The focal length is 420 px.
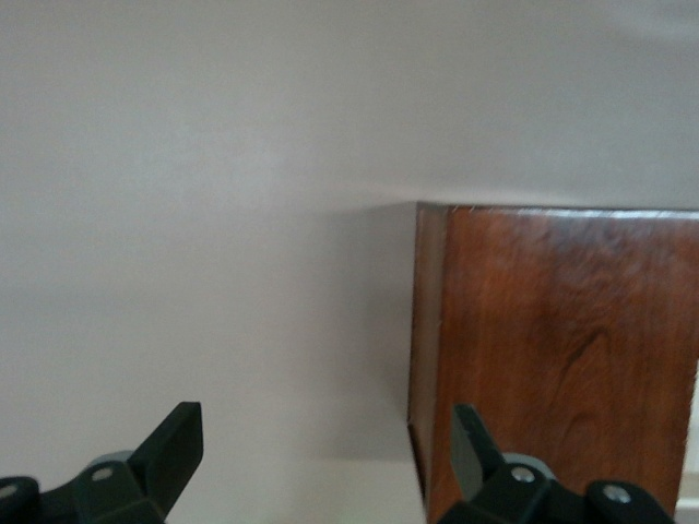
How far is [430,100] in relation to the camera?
0.58m

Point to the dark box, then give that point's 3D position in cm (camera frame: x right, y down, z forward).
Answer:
(557, 359), at (20.2, 9.2, 41.5)

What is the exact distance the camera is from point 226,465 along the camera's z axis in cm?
67.6

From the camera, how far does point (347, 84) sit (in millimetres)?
578

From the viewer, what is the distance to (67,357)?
0.65m

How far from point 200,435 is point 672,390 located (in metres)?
0.46

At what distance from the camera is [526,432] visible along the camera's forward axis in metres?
0.43

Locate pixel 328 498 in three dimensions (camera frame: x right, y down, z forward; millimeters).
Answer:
(-40, 375, 681)

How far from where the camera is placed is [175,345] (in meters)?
0.65

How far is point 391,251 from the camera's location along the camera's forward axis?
0.61 m

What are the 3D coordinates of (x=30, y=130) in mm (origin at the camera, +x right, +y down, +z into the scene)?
(-460, -194, 598)

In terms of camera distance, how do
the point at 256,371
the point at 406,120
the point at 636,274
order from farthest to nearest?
the point at 256,371 → the point at 406,120 → the point at 636,274

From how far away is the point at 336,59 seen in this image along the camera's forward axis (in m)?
0.57

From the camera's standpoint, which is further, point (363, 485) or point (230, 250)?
point (363, 485)

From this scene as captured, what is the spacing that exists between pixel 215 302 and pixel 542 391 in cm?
45.3

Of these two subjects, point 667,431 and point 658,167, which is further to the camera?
point 658,167

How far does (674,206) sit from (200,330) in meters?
0.71

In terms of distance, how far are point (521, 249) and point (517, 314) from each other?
6.4cm
